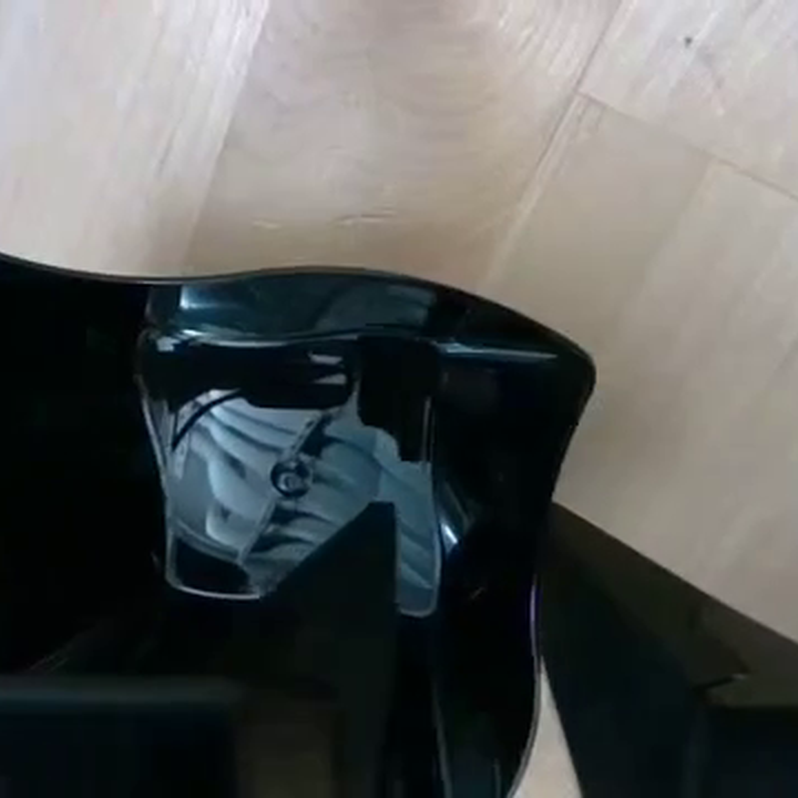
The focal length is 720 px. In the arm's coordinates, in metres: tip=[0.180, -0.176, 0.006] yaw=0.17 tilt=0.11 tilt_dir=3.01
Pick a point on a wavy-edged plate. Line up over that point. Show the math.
Wavy-edged plate: pixel (258, 488)
Going straight down, the gripper lands at: (438, 531)
Error right in the image ≈ -0.027 m
Error up in the image ≈ 0.007 m
Image right, in the arm's axes = (cos(yaw), sin(yaw)) = (cos(0.17), sin(0.17)) = (0.986, 0.169)
Image up, in the arm's axes = (-sin(yaw), cos(yaw)) = (-0.169, 0.986)
Move = error right × image right + error up × image up = -0.027 × (0.986, 0.169) + 0.007 × (-0.169, 0.986) = (-0.028, 0.002) m
Target = tip + move = (0.180, -0.176) + (-0.028, 0.002) = (0.152, -0.174) m
Distance to move = √((-0.028)² + 0.002²) = 0.028 m
Lined up before the move (within 0.02 m)? 0.028 ≥ 0.02, so no
